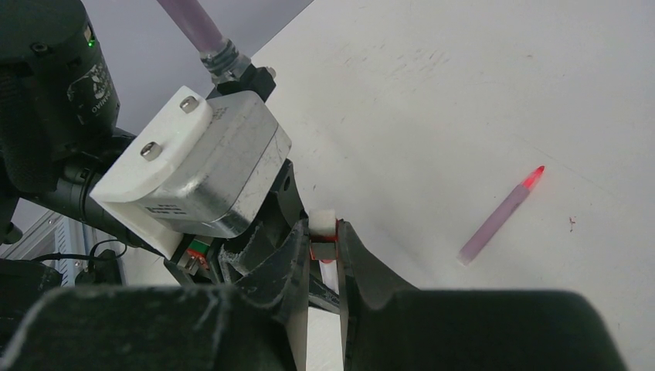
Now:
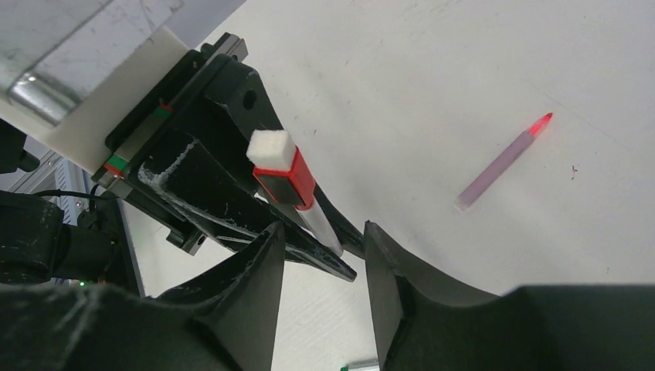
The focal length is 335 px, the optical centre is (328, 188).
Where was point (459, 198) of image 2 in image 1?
[461, 252]
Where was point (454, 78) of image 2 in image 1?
[447, 133]
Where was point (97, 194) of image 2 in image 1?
[96, 254]
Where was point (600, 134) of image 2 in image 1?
[592, 186]
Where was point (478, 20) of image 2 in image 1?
[465, 78]
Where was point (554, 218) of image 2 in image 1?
[558, 271]
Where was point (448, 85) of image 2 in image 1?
[441, 140]
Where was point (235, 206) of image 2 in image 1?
moved
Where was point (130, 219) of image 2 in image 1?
[130, 278]
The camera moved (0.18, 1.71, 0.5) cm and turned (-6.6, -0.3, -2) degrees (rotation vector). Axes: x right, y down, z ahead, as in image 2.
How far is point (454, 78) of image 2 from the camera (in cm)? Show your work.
In image 1: (447, 133)
Lens distortion: small
Corrected for the turn = (447, 133) rotated by (6.6, 0.3, 2) degrees = (455, 97)
Shift in y = 97 − 78 = 19 px
Pixels from centre = 97 − 188 = -91 px
Depth = (focal length × move down − pixels from centre × move ahead) / shift = (335 × 1.71 − (-91) × 0.5) / 19 = (572.85 − (-45.5)) / 19 = 618.35 / 19 = 32.5 cm
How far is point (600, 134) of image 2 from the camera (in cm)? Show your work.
In image 1: (592, 186)
Lens distortion: small
Corrected for the turn = (592, 186) rotated by (6.6, 0.3, 2) degrees = (597, 157)
Shift in y = 157 − 134 = 23 px
Pixels from centre = 157 − 188 = -31 px
Depth = (focal length × move down − pixels from centre × move ahead) / shift = (335 × 1.71 − (-31) × 0.5) / 23 = (572.85 − (-15.5)) / 23 = 588.35 / 23 = 25.6 cm
